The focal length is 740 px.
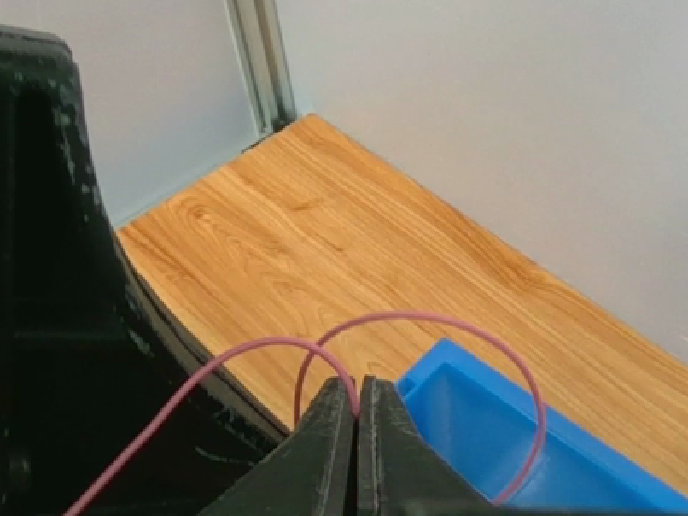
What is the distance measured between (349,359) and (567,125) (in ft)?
0.69

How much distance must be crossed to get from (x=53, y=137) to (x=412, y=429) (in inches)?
2.53

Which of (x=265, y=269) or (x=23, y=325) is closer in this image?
(x=23, y=325)

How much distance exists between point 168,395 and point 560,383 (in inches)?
15.80

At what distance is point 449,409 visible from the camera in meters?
0.39

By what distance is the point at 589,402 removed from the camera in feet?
1.53

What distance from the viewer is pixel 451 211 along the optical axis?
596 mm

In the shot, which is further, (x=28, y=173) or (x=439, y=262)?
(x=439, y=262)

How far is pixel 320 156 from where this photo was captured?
662 millimetres

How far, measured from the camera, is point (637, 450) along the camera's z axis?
0.44m

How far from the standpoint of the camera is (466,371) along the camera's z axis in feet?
1.18

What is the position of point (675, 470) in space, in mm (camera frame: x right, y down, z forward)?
(199, 127, 427)

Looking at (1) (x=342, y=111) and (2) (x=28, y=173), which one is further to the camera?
(1) (x=342, y=111)

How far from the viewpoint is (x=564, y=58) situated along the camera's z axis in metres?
0.42

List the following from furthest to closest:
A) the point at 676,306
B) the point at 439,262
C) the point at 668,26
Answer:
the point at 439,262, the point at 676,306, the point at 668,26

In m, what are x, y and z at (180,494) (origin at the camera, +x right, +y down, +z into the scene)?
(-0.029, 0.043, 0.130)

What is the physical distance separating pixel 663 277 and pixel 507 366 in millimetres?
113

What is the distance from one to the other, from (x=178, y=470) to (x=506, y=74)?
39.5 centimetres

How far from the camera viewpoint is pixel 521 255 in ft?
1.82

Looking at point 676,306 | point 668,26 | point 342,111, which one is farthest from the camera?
point 342,111

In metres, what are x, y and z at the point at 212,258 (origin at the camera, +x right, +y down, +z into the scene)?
(-0.104, 0.001, 0.591)

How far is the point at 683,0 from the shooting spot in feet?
1.13

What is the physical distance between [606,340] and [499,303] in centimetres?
7.8
